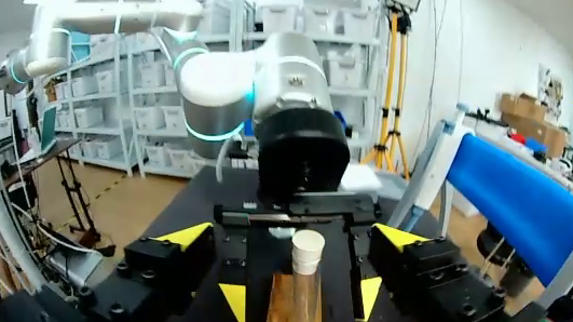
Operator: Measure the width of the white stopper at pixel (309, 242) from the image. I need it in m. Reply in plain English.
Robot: The width across the white stopper at pixel (309, 242) works out to 0.019 metres.
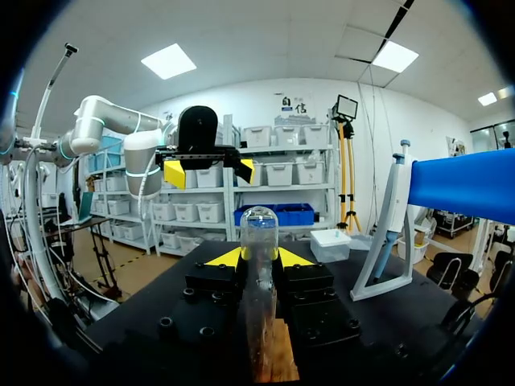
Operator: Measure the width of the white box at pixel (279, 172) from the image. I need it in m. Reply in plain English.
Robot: The width across the white box at pixel (279, 172) works out to 0.243 metres.
